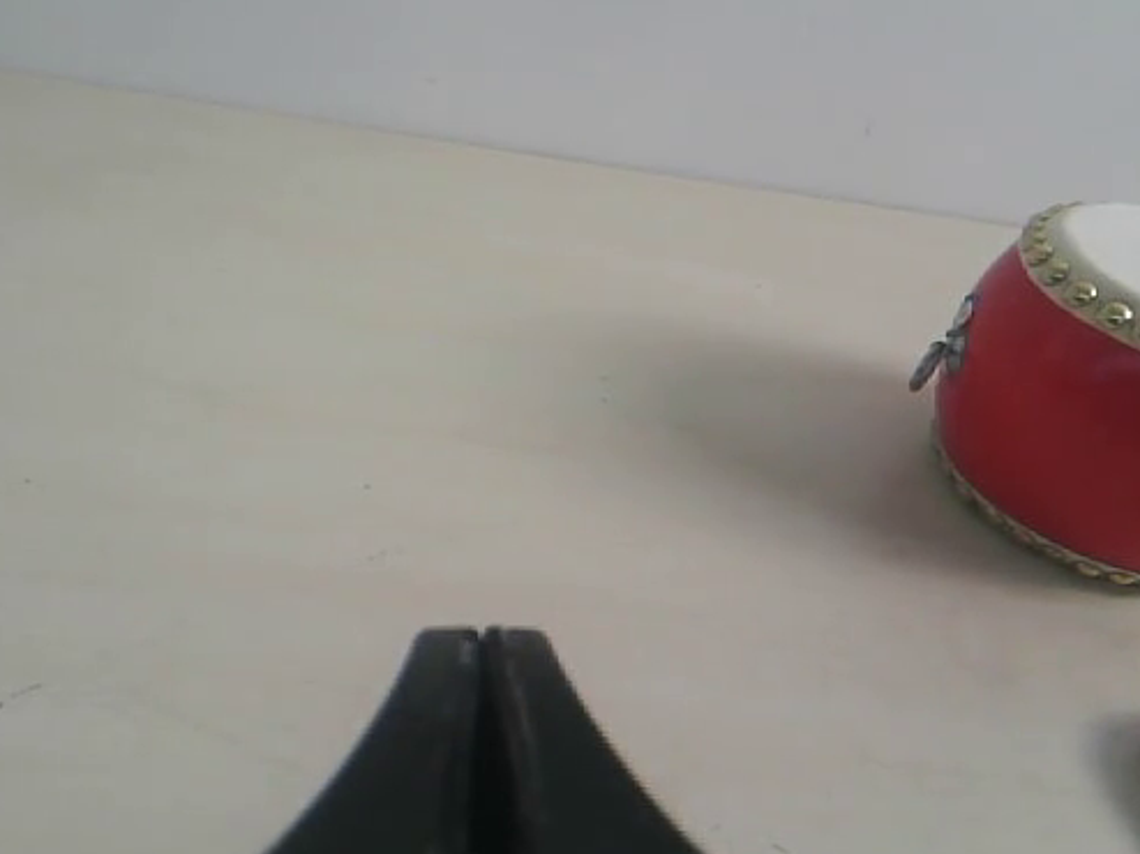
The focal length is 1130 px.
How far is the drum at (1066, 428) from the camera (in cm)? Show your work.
Actual size ≈ 13.5 cm
Endpoints: (1066, 206), (1066, 564)
Apparent size = 564 - 206 = 358 px
Depth = focal length · actual size / apparent size = 1130 · 13.5 / 358 = 42.6 cm
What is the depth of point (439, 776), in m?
0.086
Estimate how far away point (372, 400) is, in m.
0.456
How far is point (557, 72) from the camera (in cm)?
65.6
